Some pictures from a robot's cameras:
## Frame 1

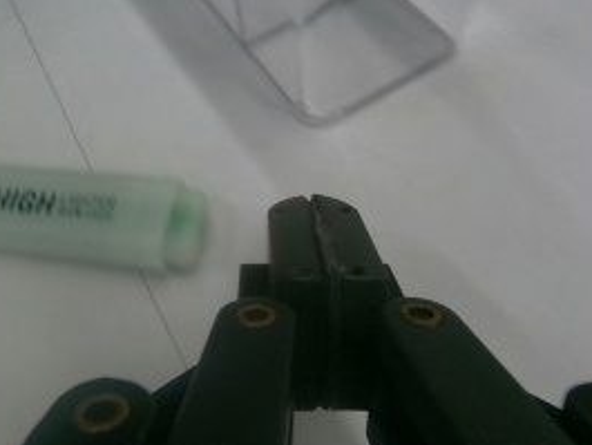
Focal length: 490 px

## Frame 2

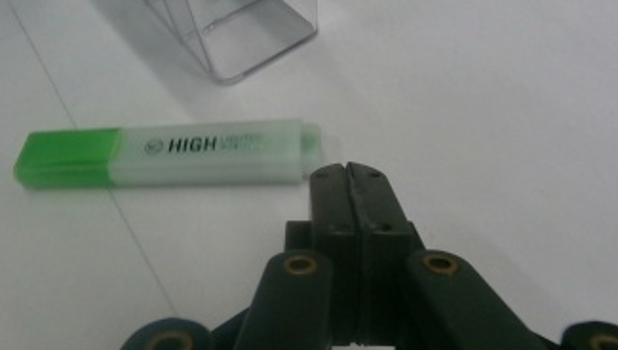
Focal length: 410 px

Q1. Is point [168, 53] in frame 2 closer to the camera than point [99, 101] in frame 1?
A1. no

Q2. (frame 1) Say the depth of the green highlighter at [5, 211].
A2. approximately 12.5 cm

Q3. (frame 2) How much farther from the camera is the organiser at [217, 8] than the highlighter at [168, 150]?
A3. approximately 6.2 cm

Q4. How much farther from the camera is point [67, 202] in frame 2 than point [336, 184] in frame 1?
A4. 2.4 cm

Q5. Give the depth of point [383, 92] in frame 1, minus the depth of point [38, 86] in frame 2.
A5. -4.8 cm

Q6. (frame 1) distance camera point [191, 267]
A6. approximately 13.1 cm

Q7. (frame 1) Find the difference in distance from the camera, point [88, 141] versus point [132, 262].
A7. approximately 2.8 cm

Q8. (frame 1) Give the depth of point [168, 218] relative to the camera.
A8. approximately 12.3 cm

